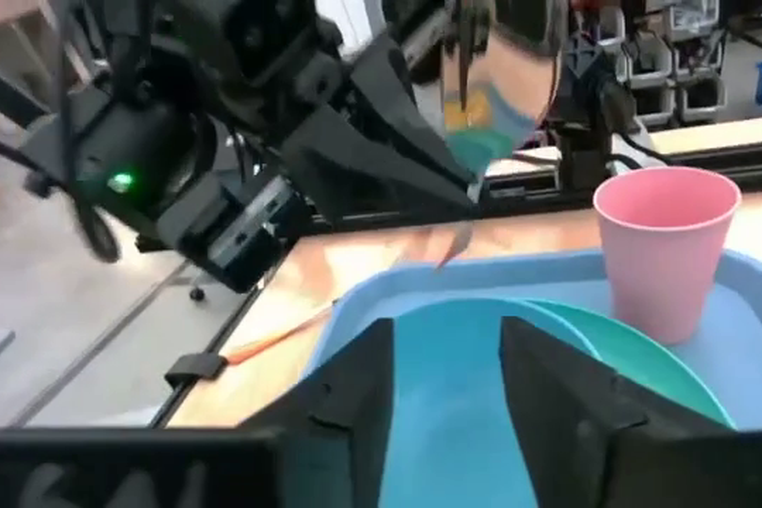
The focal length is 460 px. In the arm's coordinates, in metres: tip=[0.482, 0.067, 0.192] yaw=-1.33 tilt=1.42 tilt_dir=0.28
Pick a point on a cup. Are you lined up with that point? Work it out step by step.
Cup: at (661, 242)
Going straight down, the gripper lands: below the picture
Gap right in the picture ≈ 0.125 m
Gap up in the picture ≈ 0.154 m
Picture right, in the arm's axes = (cos(yaw), sin(yaw)) = (cos(-1.33), sin(-1.33)) = (0.238, -0.971)
Picture up, in the arm's axes = (-sin(yaw), cos(yaw)) = (0.971, 0.238)
Move = gap right · picture right + gap up · picture up = 0.125 · (0.238, -0.971) + 0.154 · (0.971, 0.238) = (0.179, -0.085) m
Target = tip + move = (0.482, 0.067) + (0.179, -0.085) = (0.661, -0.018) m
Length of the move = √(0.179² + (-0.085)²) = 0.198 m
Lined up (within 0.02 m)? 0.198 ≥ 0.02, so no
